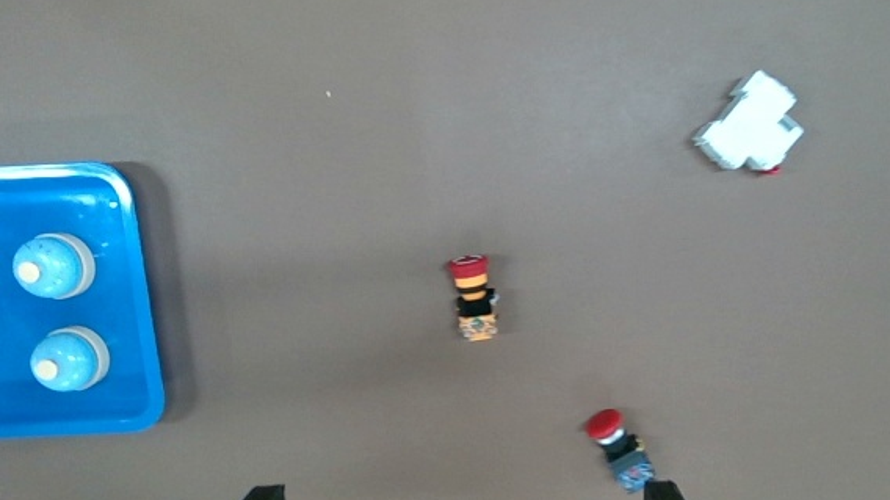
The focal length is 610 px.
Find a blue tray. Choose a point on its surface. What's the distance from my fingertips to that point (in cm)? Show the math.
Where the fingertips would meet: at (465, 494), depth ≈ 16.4 cm
Blue tray: at (74, 199), depth ≈ 58.5 cm
Forward = object depth − fingertip depth = 58.5 − 16.4 = 42.1 cm
Right of the fingertips ≈ -40.9 cm
Down from the fingertips ≈ -13.2 cm
Total distance = √(forward² + right² + down²) = √(42.1² + (-40.9)² + (-13.2)²) = 60.2 cm
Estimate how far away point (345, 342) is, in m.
0.604
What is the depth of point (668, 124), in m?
0.560
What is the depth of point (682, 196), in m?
0.571
